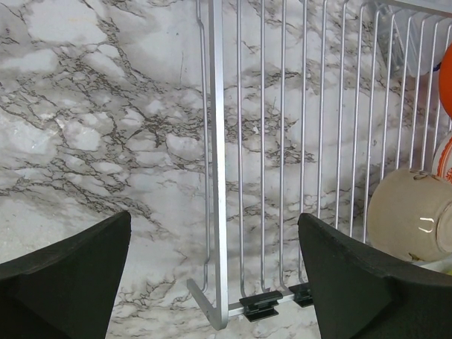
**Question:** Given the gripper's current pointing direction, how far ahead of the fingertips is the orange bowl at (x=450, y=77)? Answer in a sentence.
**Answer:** In the pointing direction, the distance still to close between the jaws and the orange bowl is 23.8 centimeters.

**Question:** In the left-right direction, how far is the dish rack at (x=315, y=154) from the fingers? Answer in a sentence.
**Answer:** The left/right displacement of the dish rack relative to the tool tip is 11.6 centimeters right.

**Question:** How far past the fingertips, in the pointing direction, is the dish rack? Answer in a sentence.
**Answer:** In the pointing direction, the distance still to close between the jaws and the dish rack is 17.8 centimeters.

